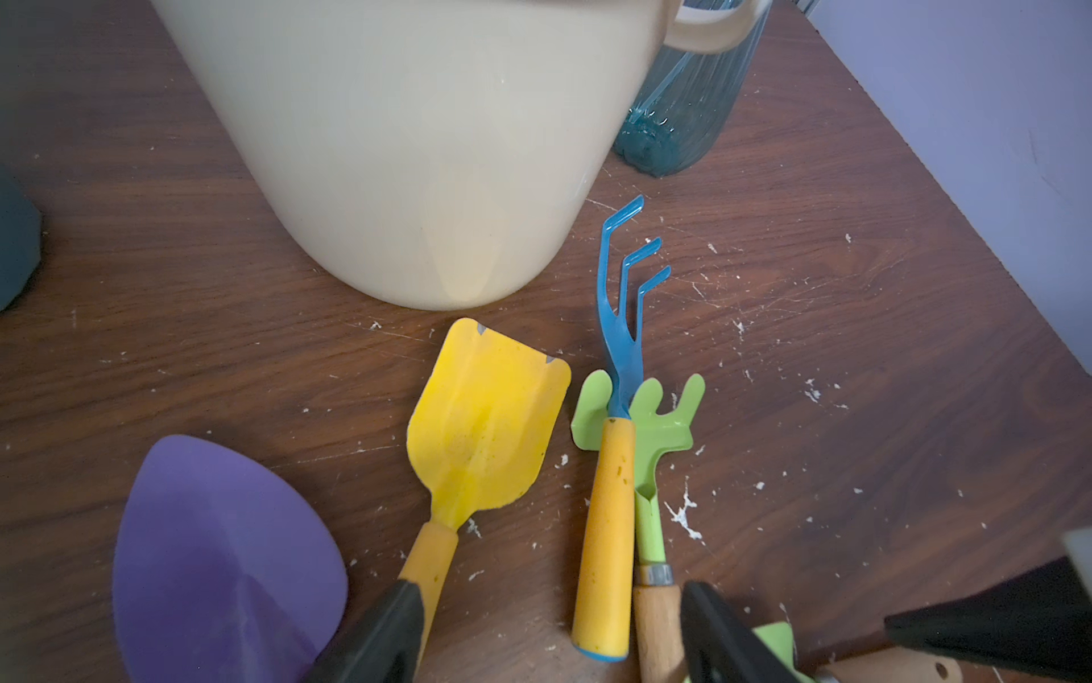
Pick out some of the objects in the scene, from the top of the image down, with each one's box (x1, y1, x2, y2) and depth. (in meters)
blue transparent bottle: [613, 0, 768, 177]; 0.276 m
blue hand rake: [572, 196, 671, 661]; 0.165 m
yellow shovel: [399, 318, 571, 652]; 0.196 m
green garden tool: [572, 370, 705, 683]; 0.178 m
purple plastic scoop: [113, 435, 347, 683]; 0.155 m
green garden tool: [752, 622, 816, 683]; 0.194 m

